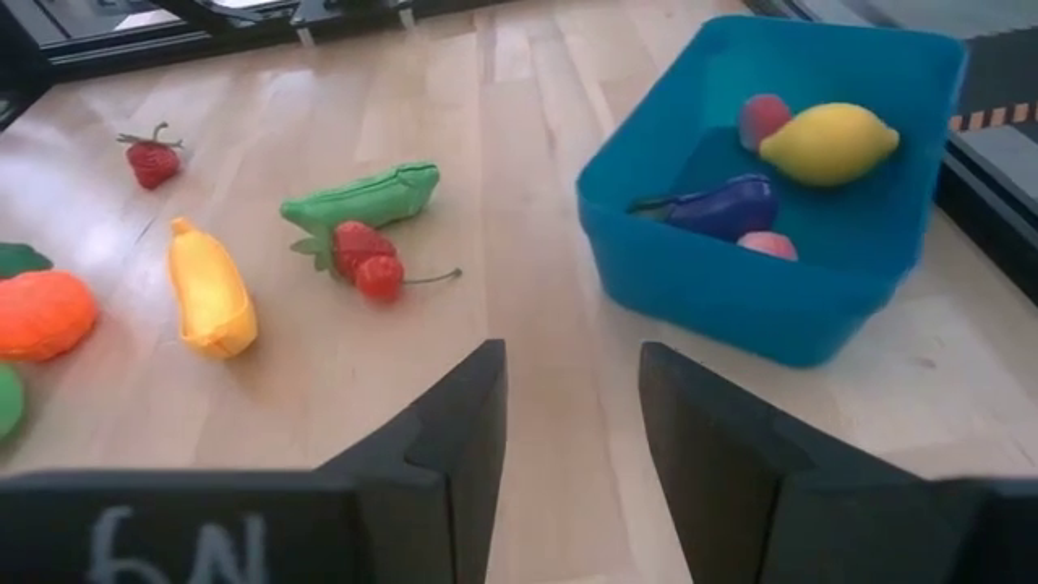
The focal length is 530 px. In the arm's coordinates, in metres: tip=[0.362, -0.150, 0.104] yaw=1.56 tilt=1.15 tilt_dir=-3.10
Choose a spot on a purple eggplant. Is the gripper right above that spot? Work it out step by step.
Purple eggplant: pixel (725, 211)
Spot straight below the gripper: (583, 568)
Offset right in the image ≈ 0.082 m
Offset up in the image ≈ 0.144 m
Image right, in the arm's axes = (cos(yaw), sin(yaw)) = (cos(1.56), sin(1.56)) = (0.011, 1.000)
Image up, in the arm's axes = (-sin(yaw), cos(yaw)) = (-1.000, 0.011)
Move = offset right × image right + offset up × image up = 0.082 × (0.011, 1.000) + 0.144 × (-1.000, 0.011) = (-0.143, 0.084) m
Goal = tip + move = (0.362, -0.150) + (-0.143, 0.084) = (0.219, -0.066) m
Distance to move = √((-0.143)² + 0.084²) = 0.166 m
Lined up (within 0.02 m)? 0.166 ≥ 0.02, so no
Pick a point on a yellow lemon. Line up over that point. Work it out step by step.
Yellow lemon: pixel (834, 140)
Spot straight below the gripper: (583, 568)
Offset right in the image ≈ 0.144 m
Offset up in the image ≈ 0.179 m
Image right, in the arm's axes = (cos(yaw), sin(yaw)) = (cos(1.56), sin(1.56)) = (0.011, 1.000)
Image up, in the arm's axes = (-sin(yaw), cos(yaw)) = (-1.000, 0.011)
Move = offset right × image right + offset up × image up = 0.144 × (0.011, 1.000) + 0.179 × (-1.000, 0.011) = (-0.177, 0.146) m
Goal = tip + move = (0.362, -0.150) + (-0.177, 0.146) = (0.185, -0.004) m
Distance to move = √((-0.177)² + 0.146²) = 0.229 m
Lined up before the move (within 0.02 m)? 0.229 ≥ 0.02, so no
